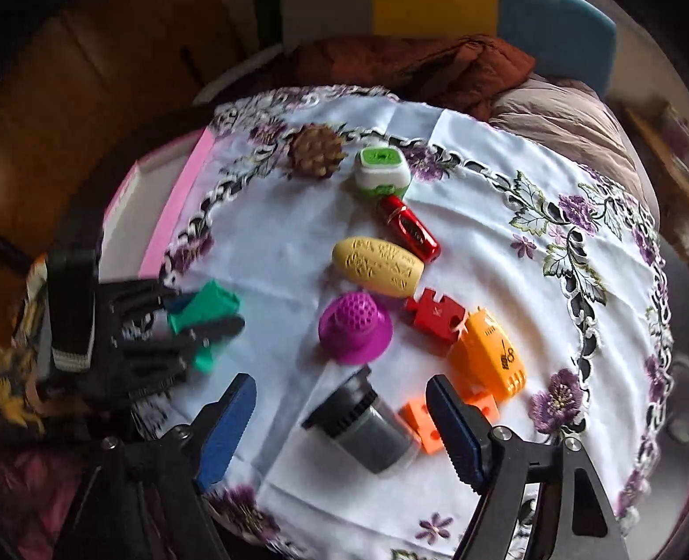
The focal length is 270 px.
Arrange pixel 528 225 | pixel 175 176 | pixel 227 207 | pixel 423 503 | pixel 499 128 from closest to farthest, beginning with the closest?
pixel 423 503 < pixel 528 225 < pixel 227 207 < pixel 175 176 < pixel 499 128

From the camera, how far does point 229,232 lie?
0.877 ft

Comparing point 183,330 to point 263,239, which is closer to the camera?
point 183,330

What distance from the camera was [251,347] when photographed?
0.209 metres

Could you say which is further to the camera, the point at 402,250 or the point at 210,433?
the point at 402,250

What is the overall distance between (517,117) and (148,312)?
626mm

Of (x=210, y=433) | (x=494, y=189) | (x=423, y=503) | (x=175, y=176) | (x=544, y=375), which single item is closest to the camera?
(x=210, y=433)

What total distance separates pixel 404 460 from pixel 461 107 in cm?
59.1

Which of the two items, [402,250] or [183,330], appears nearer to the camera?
[183,330]

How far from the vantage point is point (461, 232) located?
236 millimetres

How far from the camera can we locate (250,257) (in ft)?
0.815

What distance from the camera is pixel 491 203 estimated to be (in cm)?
24.7

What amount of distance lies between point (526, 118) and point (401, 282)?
460 mm

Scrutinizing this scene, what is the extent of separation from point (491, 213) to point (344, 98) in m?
0.297

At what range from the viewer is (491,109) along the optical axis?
42.0 cm

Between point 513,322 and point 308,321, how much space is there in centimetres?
17.2

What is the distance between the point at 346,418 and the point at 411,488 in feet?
0.290

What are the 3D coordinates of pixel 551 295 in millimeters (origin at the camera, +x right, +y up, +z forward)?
(193, -9, 199)

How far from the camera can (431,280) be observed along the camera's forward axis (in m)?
0.219

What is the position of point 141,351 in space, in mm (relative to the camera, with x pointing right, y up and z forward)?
(-135, -44, 138)

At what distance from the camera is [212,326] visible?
18.5 centimetres

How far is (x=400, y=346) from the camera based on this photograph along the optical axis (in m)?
0.198

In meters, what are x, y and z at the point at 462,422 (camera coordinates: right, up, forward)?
(0.043, -0.050, 0.081)
